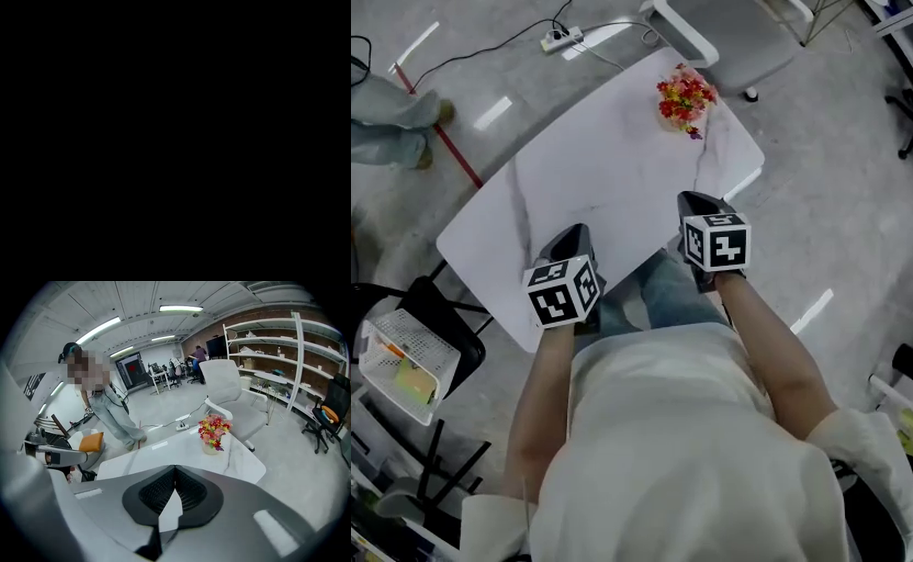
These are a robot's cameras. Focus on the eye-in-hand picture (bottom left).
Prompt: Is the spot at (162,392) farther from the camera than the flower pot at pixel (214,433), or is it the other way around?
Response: The spot at (162,392)

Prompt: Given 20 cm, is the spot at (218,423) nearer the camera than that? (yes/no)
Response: No

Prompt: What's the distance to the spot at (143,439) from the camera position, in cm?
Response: 125.7 cm

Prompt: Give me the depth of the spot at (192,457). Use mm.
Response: 436 mm

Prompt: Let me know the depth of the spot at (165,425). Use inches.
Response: 58.2 in

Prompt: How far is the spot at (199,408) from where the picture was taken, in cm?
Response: 163.8 cm

